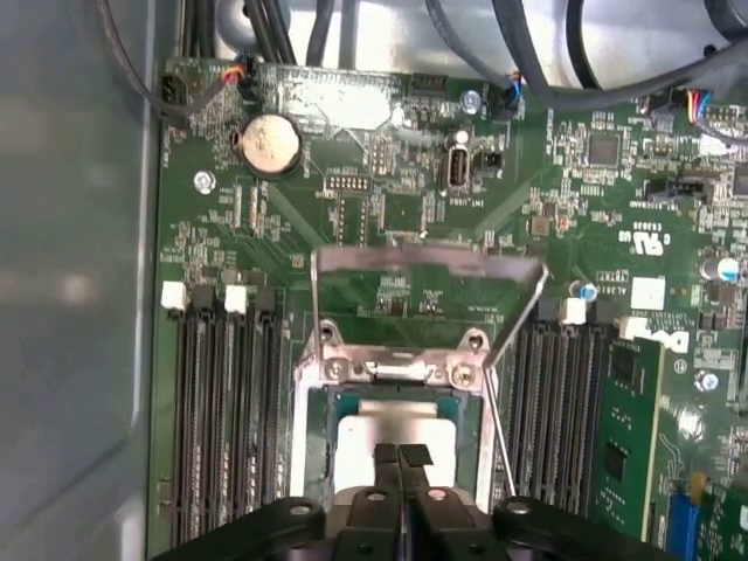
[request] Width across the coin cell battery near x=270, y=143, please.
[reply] About 2.2cm, judging by the image.
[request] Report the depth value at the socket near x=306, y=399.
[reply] Somewhere near 17.2cm.
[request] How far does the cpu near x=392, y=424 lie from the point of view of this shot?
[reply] The depth is 16.3cm.
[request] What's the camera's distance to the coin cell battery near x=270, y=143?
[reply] Approximately 16.3cm.
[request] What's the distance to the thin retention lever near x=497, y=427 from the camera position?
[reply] I'd say 17.6cm.
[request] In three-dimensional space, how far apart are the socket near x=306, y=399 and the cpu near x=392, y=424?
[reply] About 3.3cm, straight-line.
